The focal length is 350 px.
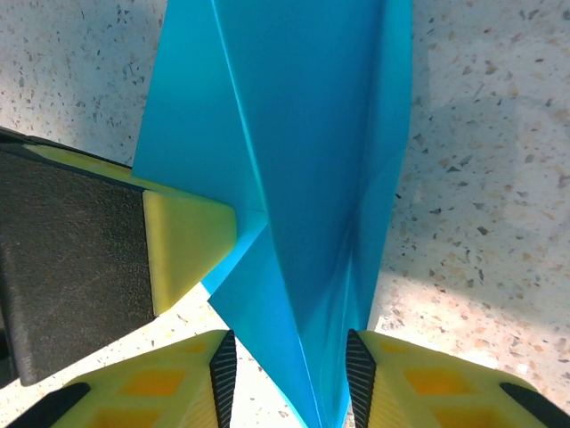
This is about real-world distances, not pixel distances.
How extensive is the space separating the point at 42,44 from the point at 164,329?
0.482ft

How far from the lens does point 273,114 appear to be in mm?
93

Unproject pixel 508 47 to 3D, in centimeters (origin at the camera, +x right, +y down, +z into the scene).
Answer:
(5.9, -4.5, 9.1)

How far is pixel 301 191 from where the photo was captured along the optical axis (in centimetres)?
9.8

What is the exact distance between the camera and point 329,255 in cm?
10.5

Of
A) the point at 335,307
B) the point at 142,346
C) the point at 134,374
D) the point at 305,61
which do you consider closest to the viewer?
the point at 134,374

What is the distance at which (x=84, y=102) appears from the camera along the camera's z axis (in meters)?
0.159

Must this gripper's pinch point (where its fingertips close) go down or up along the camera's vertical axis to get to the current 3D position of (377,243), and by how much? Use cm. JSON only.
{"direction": "up", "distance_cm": 2.7}

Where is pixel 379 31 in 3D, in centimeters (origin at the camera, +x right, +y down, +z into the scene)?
(2.5, -5.0, 9.3)

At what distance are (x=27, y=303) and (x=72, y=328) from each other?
1.2 centimetres

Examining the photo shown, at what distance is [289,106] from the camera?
92 mm

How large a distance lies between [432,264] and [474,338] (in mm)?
26

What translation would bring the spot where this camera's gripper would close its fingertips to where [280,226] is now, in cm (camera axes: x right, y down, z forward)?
(-0.3, -3.2, 0.7)

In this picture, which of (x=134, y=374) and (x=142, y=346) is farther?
(x=142, y=346)

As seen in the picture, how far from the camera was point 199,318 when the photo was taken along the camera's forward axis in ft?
0.506

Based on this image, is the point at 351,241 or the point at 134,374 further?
the point at 351,241

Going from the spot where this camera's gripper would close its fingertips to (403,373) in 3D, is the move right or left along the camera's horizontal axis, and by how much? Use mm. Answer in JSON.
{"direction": "right", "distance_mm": 22}

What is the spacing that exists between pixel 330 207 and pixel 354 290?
0.091 feet

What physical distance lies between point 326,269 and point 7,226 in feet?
0.265

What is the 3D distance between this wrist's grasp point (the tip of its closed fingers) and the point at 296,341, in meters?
0.027

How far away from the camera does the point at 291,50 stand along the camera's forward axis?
88mm

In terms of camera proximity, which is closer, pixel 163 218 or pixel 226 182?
pixel 163 218

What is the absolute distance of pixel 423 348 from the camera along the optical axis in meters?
0.076

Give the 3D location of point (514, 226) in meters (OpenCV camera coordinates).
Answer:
(0.065, 0.003, 0.098)

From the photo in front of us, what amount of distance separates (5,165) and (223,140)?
2.14 inches

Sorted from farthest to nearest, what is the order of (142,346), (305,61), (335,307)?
(142,346)
(335,307)
(305,61)

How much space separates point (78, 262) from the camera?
0.275 ft
